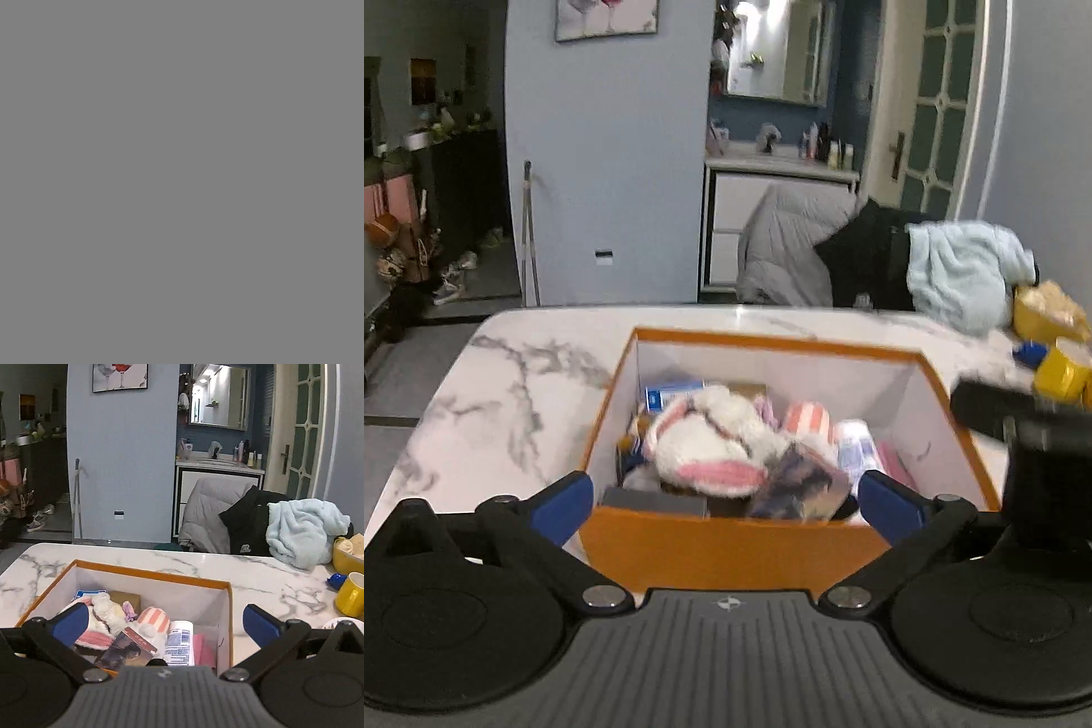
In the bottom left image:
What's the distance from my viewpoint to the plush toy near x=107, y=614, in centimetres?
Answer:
34.0 centimetres
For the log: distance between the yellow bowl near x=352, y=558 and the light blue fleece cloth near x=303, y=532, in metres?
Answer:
0.183 metres
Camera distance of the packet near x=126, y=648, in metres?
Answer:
0.299 metres
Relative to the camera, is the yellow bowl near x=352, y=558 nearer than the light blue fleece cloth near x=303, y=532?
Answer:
Yes
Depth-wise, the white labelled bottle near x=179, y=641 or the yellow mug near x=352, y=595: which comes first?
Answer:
The white labelled bottle
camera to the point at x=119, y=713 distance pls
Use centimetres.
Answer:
4.1 centimetres
